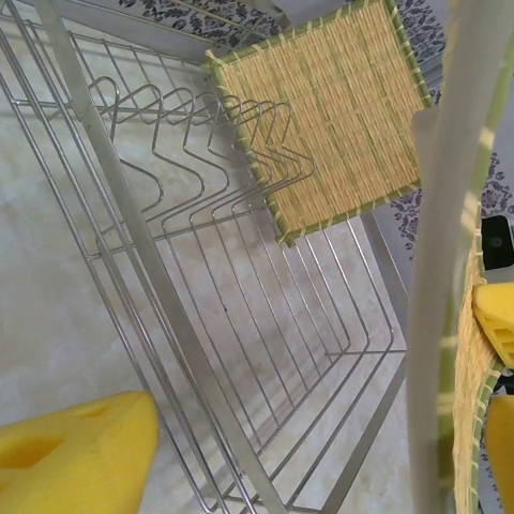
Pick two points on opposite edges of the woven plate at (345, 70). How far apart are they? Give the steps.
Actual size ≈ 20.8 cm
Opposite edges: (298, 27), (374, 207)
Size in the image = √((374 - 298)² + (207 - 27)²) = 195 px
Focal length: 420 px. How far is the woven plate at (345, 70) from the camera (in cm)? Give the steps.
Depth = focal length × actual size / size in the image = 420 × 20.8 / 195 = 44.8 cm
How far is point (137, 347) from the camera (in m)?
0.312
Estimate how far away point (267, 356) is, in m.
0.429
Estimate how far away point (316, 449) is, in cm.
44.7
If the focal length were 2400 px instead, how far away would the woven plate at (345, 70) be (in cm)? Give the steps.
Depth = focal length × actual size / size in the image = 2400 × 20.8 / 195 = 256.0 cm
